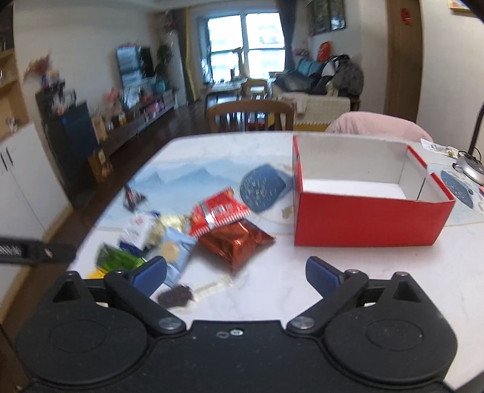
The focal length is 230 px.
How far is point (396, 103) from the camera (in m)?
1.750
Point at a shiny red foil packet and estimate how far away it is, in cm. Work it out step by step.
Position in the image: (236, 242)
Endpoints: (225, 225), (249, 257)
Apparent span = sqrt((249 - 225)^2 + (257 - 225)^2) = 40 px
Physical span: about 5.7 cm
Distance from the camera = focal length * physical span / apparent span = 230 * 5.7 / 40 = 32.8 cm
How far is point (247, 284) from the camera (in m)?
0.304
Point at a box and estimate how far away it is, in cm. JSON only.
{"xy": [402, 212], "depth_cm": 26.3}
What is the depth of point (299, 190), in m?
0.294
